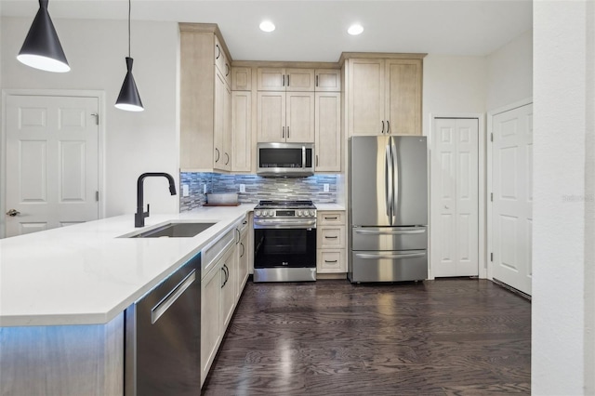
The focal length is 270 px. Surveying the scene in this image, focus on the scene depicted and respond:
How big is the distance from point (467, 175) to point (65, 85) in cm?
464

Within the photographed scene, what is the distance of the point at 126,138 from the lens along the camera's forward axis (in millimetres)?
2688

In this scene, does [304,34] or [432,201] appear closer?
[304,34]

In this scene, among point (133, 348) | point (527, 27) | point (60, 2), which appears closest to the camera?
point (133, 348)

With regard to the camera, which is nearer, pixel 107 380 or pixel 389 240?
pixel 107 380

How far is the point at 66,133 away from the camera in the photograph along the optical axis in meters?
2.64

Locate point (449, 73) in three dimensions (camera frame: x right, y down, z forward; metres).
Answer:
(1.99, -1.62, 3.55)

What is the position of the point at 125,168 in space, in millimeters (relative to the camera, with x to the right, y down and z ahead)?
(-1711, -291, 2693)

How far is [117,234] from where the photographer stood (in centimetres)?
156

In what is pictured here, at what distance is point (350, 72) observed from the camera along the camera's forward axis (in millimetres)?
3484

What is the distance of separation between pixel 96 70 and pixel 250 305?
9.11 ft

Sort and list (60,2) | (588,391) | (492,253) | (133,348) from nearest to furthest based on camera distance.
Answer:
(588,391) → (133,348) → (60,2) → (492,253)

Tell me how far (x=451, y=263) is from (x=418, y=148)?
1596mm

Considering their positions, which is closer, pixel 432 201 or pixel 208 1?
pixel 208 1

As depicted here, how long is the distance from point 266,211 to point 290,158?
823 millimetres

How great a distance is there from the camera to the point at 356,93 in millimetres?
3492

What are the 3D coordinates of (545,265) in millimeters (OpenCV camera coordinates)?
(637, 173, 698)

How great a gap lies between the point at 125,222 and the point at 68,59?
6.24 ft

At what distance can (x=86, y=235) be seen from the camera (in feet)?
4.95

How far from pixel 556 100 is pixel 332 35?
2849mm

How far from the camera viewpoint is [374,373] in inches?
70.2

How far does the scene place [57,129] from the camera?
263cm

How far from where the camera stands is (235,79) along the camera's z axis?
12.1ft
